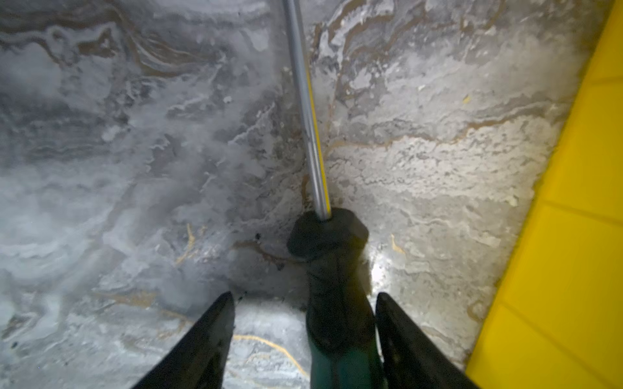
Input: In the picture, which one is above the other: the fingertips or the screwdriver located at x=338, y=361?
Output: The fingertips
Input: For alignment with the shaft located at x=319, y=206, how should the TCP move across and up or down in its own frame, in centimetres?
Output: 0.5 cm to the right, 4.3 cm up
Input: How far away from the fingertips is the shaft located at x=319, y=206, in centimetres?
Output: About 4.5 cm
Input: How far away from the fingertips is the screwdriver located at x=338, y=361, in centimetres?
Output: About 2.5 cm
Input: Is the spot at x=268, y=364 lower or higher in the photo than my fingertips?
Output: Lower
